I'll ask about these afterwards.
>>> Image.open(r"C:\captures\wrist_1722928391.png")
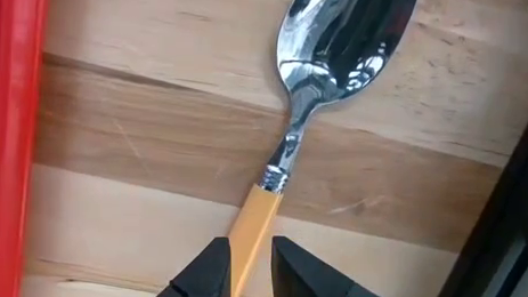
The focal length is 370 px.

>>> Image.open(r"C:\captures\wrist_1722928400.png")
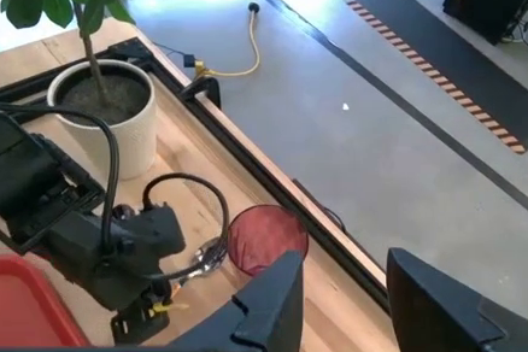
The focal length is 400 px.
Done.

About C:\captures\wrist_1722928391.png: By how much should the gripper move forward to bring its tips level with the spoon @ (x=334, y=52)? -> Approximately 5.1 centimeters
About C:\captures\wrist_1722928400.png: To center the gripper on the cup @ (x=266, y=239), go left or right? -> Left
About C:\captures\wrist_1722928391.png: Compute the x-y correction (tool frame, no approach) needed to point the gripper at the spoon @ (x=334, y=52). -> 3.3 centimeters right, then 5.4 centimeters up
